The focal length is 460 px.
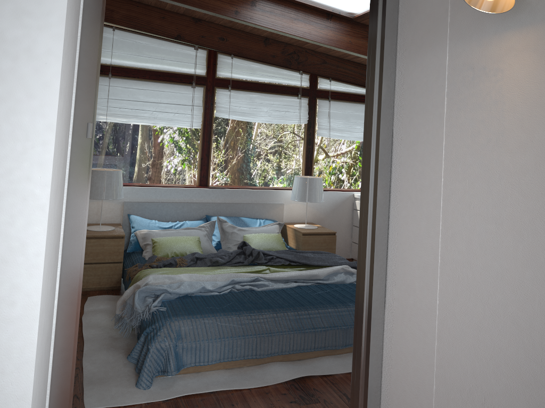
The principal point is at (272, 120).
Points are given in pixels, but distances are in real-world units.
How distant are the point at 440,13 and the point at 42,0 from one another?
108 cm

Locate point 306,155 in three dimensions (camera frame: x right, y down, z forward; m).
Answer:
(0.44, 0.46, 5.98)

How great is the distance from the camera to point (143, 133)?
5.24 meters

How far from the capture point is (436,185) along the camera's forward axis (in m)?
1.29

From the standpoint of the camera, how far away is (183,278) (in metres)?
3.53

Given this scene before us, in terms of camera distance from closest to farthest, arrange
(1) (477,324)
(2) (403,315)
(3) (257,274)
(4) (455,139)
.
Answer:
(1) (477,324) → (4) (455,139) → (2) (403,315) → (3) (257,274)

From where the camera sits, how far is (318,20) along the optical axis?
180 inches

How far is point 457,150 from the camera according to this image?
123 cm

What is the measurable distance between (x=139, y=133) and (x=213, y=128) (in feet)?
2.82

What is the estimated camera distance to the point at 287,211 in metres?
5.72

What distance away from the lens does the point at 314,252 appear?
176 inches

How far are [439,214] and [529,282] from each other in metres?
0.30

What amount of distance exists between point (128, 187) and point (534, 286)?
457 centimetres

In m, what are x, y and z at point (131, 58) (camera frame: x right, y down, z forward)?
(-1.58, -0.69, 5.19)

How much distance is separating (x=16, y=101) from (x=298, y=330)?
295 centimetres

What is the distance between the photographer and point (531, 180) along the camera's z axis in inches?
40.1

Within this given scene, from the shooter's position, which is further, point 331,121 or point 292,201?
point 331,121

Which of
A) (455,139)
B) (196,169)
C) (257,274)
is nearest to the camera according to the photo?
(455,139)

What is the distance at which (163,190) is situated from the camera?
5.16m

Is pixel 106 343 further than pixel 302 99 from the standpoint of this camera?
No

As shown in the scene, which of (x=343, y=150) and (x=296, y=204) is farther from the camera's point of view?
(x=343, y=150)

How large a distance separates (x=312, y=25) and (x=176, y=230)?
8.06 feet

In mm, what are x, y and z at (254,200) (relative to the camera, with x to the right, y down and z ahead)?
(-213, 967, 5557)
